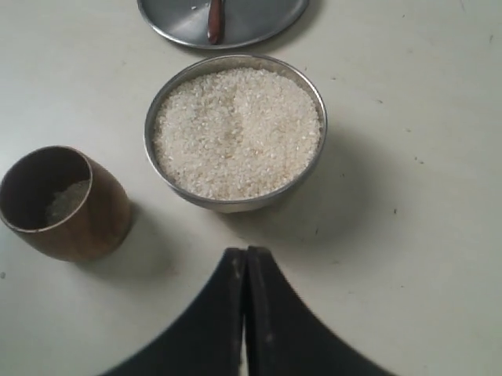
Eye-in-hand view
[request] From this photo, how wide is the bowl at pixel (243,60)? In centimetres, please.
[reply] 13.5 centimetres
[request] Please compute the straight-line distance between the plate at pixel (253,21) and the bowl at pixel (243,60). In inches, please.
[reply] 4.7 inches
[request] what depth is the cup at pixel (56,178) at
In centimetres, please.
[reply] 29.9 centimetres
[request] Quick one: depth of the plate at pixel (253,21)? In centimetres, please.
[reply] 42.3 centimetres
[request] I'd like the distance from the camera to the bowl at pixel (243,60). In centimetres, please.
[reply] 32.6 centimetres
